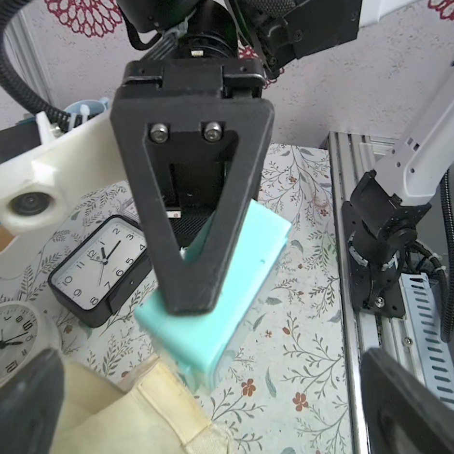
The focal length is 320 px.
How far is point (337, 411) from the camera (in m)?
0.382
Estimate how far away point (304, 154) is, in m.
0.698
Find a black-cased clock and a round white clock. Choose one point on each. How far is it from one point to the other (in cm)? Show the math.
Black-cased clock: at (101, 270), depth ≈ 48.5 cm
Round white clock: at (1, 344), depth ≈ 40.7 cm
Offset in the image plane ≈ 11.8 cm
Depth offset = 48.5 − 40.7 = 7.8 cm
Straight-line distance = √(offset in the image plane² + depth offset²) = √(11.8² + 7.8²) = 14.1 cm
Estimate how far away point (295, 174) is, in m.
0.656
